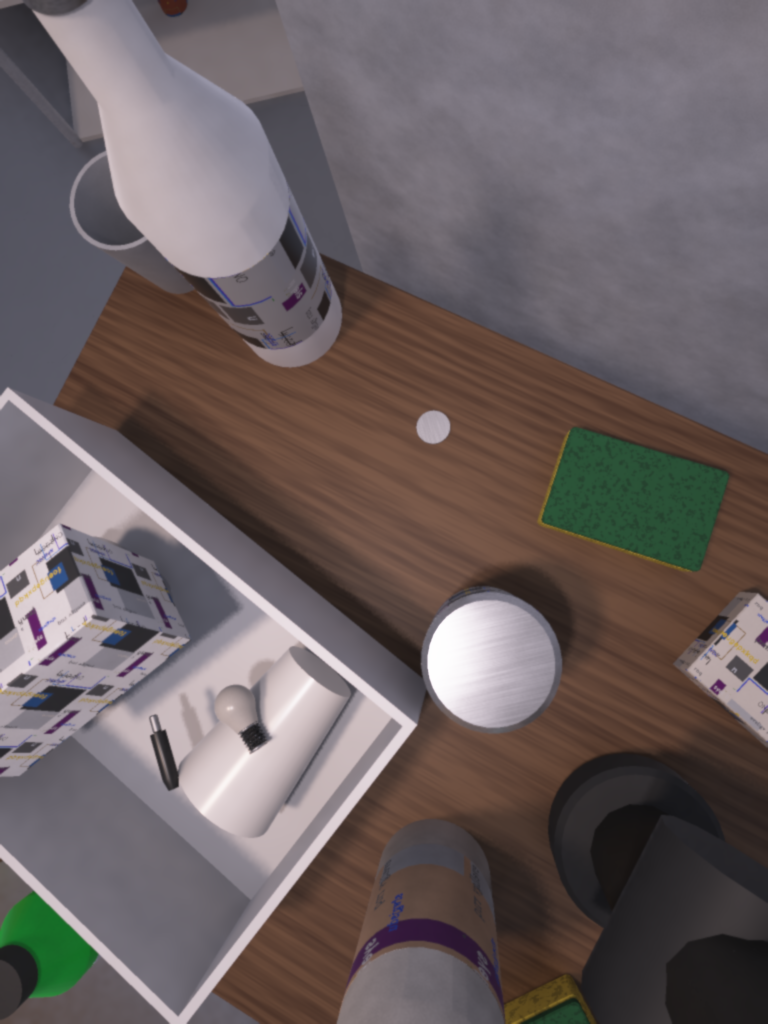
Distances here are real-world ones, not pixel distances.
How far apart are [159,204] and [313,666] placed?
27.7 centimetres

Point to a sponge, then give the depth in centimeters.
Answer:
(633,499), 41.7 centimeters

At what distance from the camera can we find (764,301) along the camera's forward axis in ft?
1.973

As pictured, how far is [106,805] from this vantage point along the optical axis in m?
0.432

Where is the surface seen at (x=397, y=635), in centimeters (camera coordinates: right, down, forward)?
(1.0, 8.7, 45.3)

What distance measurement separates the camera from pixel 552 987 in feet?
1.361

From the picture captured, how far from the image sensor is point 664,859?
287 millimetres

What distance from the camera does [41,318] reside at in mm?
1256

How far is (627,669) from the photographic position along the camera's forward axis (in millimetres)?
434

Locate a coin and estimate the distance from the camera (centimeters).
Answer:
[433,427], 46.1 centimeters

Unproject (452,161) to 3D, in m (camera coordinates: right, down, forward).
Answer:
(0.067, -0.344, 0.630)

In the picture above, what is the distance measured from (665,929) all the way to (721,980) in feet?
0.107

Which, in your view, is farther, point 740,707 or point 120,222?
point 120,222

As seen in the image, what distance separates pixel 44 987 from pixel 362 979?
19.5 centimetres

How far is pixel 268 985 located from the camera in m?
0.443

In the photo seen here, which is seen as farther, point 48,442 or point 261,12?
point 261,12

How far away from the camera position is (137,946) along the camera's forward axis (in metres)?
0.351

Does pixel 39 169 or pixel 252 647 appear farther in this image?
pixel 39 169

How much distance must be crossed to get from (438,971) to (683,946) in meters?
0.102
